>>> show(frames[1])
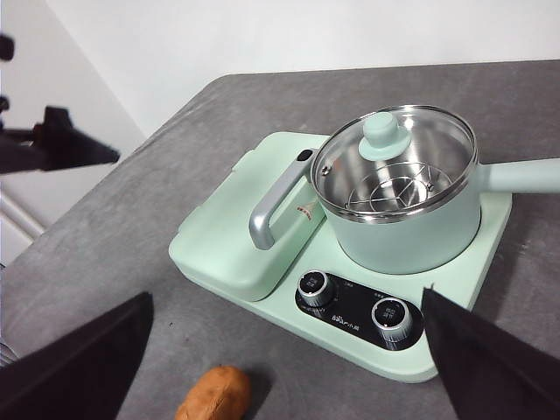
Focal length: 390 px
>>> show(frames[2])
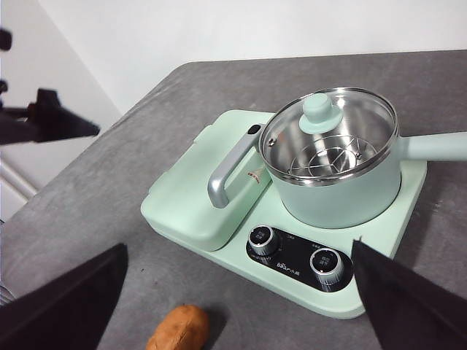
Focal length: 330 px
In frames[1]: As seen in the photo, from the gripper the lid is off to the right.
